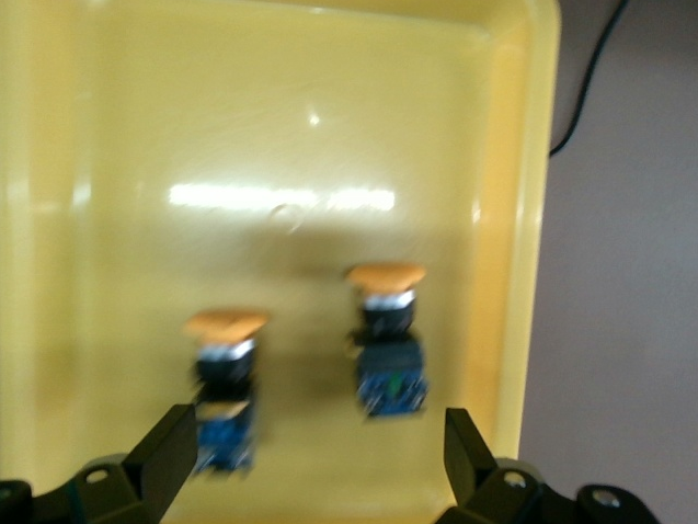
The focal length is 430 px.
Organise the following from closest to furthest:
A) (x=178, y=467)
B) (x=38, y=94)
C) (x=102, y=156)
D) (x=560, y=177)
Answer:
1. (x=178, y=467)
2. (x=38, y=94)
3. (x=102, y=156)
4. (x=560, y=177)

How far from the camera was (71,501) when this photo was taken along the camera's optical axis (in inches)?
3.84

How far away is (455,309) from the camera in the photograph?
0.247m

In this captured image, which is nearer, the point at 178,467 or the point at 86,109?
the point at 178,467

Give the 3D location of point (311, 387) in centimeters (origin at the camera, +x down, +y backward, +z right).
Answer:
(7.2, -24.3, -2.1)

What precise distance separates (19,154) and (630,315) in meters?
0.345

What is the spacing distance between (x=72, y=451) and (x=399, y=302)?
0.195 metres

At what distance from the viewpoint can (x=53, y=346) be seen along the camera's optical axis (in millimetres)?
216

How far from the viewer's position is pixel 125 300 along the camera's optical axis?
0.743 ft

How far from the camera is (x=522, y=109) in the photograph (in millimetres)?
214

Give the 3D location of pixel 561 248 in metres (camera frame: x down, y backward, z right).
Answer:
(-0.008, -0.252, 0.127)

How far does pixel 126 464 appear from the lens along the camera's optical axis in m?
0.113

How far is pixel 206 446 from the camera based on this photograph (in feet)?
0.671

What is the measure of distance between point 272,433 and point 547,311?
7.01 inches

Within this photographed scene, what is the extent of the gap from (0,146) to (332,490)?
0.248m

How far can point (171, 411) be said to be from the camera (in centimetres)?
14.1

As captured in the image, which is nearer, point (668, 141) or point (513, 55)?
point (513, 55)

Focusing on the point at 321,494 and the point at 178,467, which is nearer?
the point at 178,467

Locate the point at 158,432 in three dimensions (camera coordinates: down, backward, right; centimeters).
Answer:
(5.2, -12.8, -5.8)

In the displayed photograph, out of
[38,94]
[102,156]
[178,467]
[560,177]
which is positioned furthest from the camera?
[560,177]

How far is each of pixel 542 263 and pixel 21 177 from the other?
0.277 metres

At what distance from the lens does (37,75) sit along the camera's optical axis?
197 mm

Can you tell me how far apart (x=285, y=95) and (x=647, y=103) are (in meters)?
0.213
